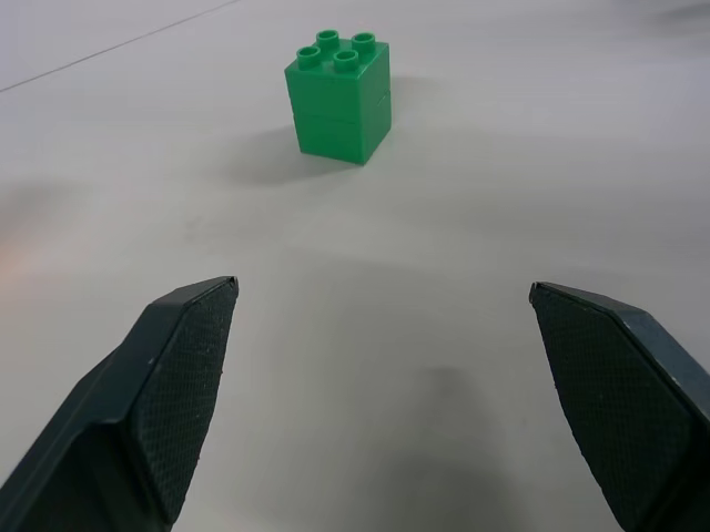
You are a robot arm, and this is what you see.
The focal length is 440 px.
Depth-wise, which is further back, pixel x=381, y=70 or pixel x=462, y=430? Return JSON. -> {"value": "pixel x=381, y=70"}
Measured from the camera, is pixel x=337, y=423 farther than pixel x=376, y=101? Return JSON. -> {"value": false}
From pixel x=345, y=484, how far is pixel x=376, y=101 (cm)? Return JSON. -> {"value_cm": 14.9}
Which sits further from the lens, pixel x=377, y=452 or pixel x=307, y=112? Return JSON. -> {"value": "pixel x=307, y=112"}
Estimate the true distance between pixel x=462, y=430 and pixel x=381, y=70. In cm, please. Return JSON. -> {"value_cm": 14.5}
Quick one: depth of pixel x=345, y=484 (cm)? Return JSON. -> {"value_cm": 9.5}
